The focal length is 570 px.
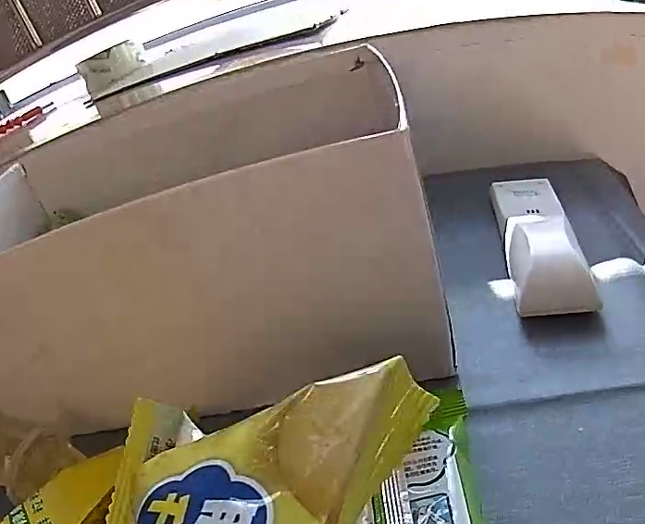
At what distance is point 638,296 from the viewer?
10.78 inches

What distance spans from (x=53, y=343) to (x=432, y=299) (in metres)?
0.178

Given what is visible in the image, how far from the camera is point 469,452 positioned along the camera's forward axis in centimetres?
21.9

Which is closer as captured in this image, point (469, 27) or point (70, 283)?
point (70, 283)

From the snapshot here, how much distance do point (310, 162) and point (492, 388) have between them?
0.418ft

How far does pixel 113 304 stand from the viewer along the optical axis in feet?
0.789

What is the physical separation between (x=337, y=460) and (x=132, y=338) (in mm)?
179

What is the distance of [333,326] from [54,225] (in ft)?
0.988

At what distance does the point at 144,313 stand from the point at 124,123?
8.41 inches

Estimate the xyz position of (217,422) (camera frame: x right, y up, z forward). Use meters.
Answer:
(-0.051, -0.079, 0.269)

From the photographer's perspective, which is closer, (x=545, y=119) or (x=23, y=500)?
(x=23, y=500)

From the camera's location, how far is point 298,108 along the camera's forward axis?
15.40 inches

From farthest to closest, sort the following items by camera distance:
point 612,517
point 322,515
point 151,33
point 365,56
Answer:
point 151,33
point 365,56
point 612,517
point 322,515

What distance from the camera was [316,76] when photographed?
0.382m

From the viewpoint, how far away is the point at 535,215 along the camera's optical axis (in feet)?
1.074

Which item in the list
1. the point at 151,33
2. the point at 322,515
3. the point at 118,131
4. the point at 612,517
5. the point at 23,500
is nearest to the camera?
the point at 322,515

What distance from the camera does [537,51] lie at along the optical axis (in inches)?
15.73

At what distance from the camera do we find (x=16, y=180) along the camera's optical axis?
407 mm

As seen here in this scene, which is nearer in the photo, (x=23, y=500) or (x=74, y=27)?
(x=23, y=500)

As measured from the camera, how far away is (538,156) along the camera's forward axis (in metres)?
0.443

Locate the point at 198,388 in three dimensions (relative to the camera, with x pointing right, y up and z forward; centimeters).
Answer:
(-6.0, -6.1, 26.7)

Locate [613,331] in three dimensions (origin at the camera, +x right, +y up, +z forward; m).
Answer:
(0.146, -0.025, 0.257)

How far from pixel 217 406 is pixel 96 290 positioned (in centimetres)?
8.5
